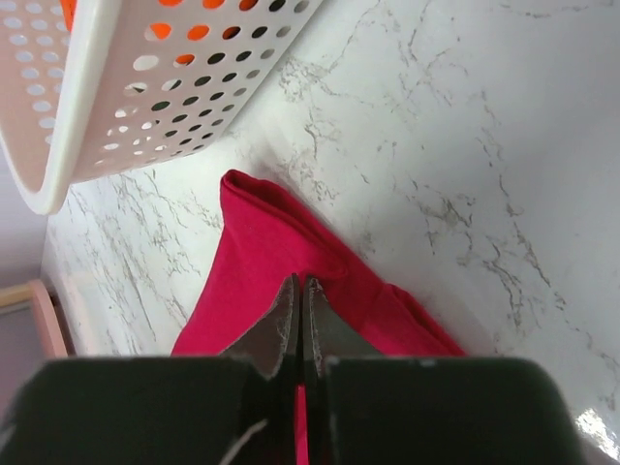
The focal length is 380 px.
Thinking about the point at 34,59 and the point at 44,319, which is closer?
the point at 34,59

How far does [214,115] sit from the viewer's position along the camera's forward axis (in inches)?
6.47

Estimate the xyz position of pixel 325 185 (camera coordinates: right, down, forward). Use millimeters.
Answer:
(7, -20, 159)

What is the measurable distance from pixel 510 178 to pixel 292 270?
9.7 centimetres

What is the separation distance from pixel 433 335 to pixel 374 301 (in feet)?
0.08

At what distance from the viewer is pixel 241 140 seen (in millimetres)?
194

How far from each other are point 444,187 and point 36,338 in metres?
0.91

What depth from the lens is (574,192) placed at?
9.7 centimetres

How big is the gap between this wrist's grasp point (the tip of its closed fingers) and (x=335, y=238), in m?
0.03

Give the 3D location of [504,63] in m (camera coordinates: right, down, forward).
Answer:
(0.054, -0.047, 0.103)

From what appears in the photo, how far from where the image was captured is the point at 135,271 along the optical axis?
345mm

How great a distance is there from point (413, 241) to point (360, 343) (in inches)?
2.33

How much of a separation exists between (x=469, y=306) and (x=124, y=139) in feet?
0.45

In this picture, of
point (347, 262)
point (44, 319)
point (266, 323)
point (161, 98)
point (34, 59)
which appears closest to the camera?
point (266, 323)

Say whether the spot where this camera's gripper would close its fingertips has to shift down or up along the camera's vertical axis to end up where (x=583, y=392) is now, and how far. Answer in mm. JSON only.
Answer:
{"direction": "down", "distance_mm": 24}

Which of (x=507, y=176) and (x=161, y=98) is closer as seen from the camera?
(x=507, y=176)

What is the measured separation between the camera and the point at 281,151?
0.17 m

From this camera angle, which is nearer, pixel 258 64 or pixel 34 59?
pixel 258 64

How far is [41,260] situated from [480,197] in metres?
0.81

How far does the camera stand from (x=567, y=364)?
0.348ft

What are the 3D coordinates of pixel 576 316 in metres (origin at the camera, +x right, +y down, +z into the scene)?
(0.073, 0.023, 0.102)

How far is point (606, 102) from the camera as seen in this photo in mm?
89

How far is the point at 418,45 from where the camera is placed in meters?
0.12

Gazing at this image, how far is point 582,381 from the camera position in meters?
0.10

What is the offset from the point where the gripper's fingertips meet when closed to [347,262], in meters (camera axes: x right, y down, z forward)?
(0.018, -0.009, 0.005)

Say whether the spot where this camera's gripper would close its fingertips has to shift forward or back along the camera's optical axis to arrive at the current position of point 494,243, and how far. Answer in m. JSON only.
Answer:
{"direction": "back", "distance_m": 0.035}

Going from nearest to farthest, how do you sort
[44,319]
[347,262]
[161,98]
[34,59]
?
1. [161,98]
2. [347,262]
3. [34,59]
4. [44,319]
